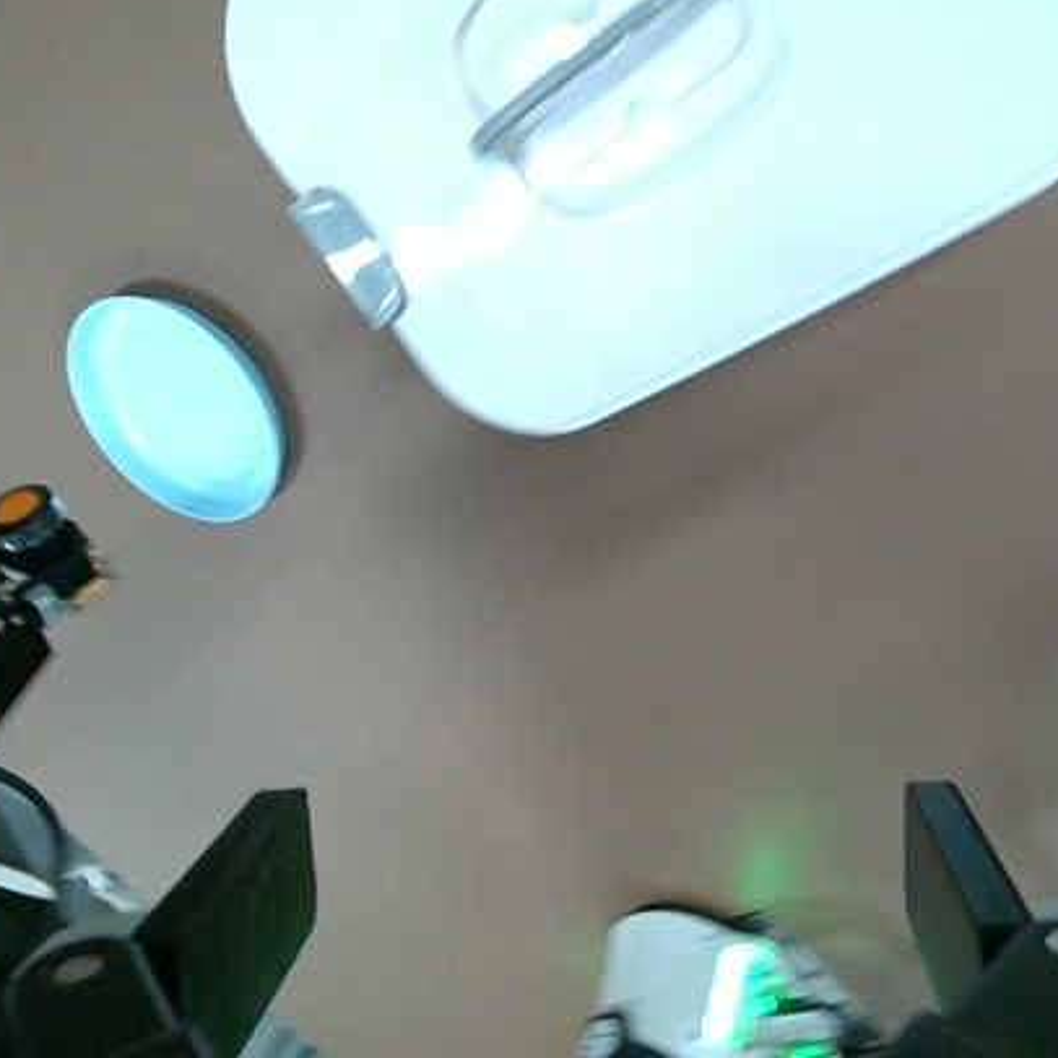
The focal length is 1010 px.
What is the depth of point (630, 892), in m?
0.862
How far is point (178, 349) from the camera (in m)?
0.724
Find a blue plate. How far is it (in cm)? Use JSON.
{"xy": [170, 406], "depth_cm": 75.7}
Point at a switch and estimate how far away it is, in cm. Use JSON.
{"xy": [19, 510], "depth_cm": 39.8}
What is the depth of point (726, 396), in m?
0.598
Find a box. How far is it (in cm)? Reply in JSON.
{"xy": [700, 100], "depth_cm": 36.5}
